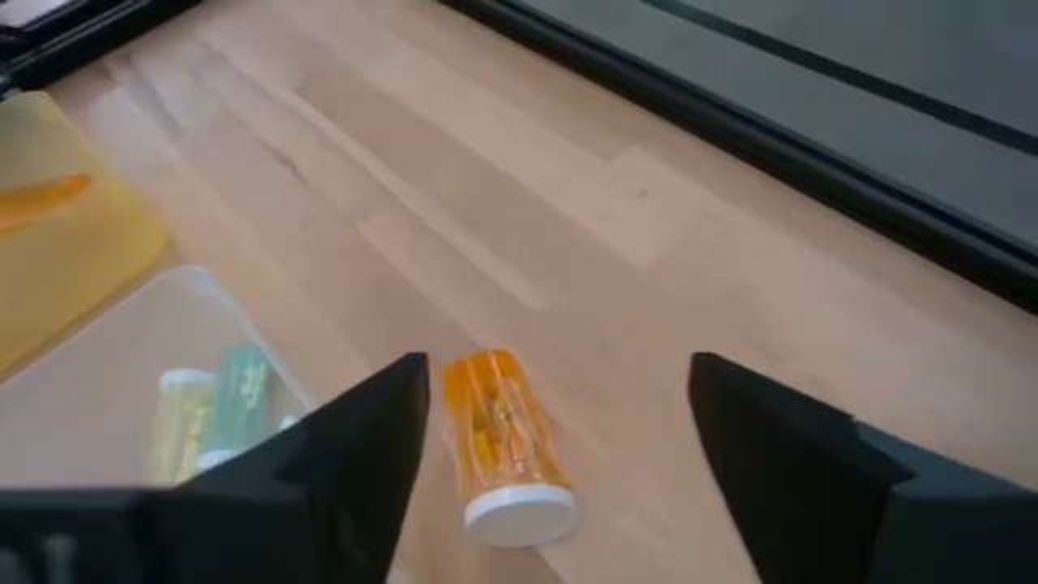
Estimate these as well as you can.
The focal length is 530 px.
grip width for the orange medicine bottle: 3.9 cm
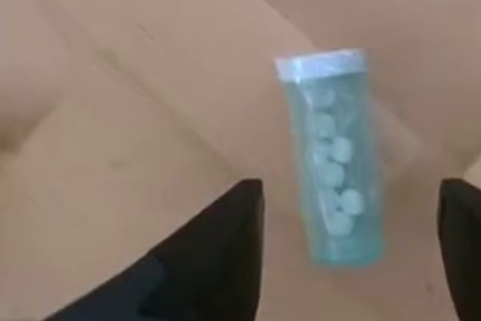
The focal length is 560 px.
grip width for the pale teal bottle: 2.5 cm
